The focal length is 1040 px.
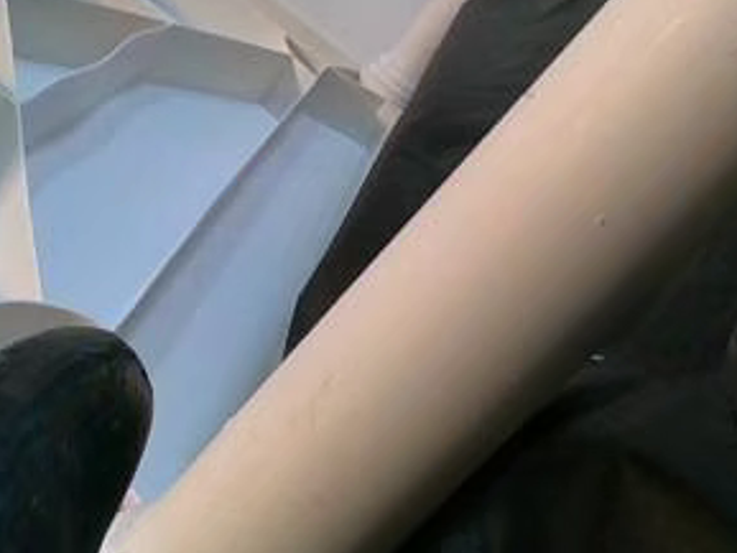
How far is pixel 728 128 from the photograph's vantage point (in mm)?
135

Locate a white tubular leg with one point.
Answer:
(613, 192)

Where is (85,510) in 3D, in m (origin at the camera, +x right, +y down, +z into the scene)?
(-0.023, 0.019, 0.082)

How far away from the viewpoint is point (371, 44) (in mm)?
720

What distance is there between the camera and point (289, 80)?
0.668 meters

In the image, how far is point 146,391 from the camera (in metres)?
0.102

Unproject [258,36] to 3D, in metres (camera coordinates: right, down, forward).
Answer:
(-0.074, -0.161, 0.683)

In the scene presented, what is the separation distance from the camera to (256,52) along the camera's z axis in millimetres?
629

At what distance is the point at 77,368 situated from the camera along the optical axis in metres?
0.085

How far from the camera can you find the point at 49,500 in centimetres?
7.5

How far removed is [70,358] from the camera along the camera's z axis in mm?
86
